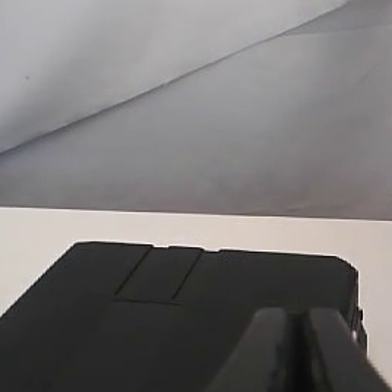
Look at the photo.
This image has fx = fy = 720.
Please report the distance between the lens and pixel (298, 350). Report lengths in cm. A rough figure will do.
Around 10 cm.
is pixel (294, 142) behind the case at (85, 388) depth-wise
Yes.
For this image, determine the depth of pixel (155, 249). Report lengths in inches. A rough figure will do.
About 21 in.
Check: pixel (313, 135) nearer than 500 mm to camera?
No.
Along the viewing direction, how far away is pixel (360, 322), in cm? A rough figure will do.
Estimated at 51 cm.
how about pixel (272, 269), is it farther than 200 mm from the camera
Yes.
